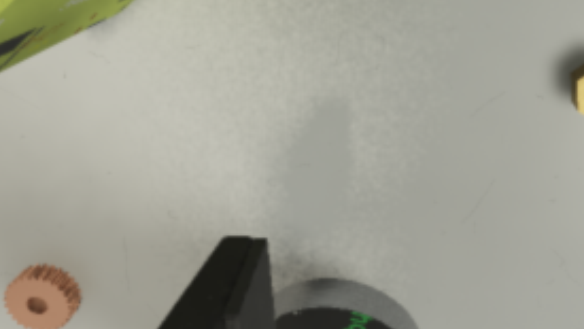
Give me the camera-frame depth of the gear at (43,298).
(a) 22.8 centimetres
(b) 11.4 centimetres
(a) 22.8 centimetres
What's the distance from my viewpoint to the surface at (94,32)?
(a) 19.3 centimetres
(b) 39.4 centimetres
(a) 19.3 centimetres
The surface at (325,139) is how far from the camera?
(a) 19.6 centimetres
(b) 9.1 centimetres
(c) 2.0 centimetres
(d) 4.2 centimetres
(a) 19.6 centimetres
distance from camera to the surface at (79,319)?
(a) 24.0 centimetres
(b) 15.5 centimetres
(a) 24.0 centimetres
